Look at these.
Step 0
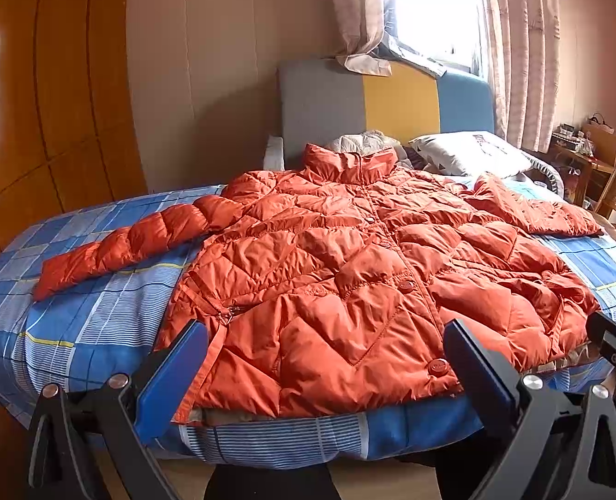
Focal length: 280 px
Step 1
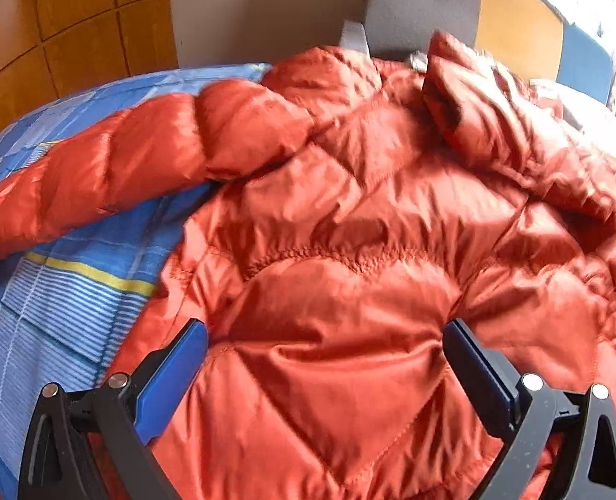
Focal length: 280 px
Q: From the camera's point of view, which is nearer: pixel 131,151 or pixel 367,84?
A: pixel 131,151
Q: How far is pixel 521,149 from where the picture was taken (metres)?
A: 0.136 meters
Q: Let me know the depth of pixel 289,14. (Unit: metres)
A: 0.922 meters
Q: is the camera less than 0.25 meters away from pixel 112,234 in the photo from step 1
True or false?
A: true
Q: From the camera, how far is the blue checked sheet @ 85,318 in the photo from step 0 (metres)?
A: 0.303 meters
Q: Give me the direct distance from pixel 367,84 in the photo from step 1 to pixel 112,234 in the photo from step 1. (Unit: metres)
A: 0.224 meters
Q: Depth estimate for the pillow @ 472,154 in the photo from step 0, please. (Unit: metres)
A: 0.886 meters
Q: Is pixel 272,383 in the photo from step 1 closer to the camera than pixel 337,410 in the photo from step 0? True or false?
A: true
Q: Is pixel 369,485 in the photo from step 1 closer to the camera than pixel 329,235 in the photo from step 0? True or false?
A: true
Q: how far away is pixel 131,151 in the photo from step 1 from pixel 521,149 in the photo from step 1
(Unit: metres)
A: 0.243 meters
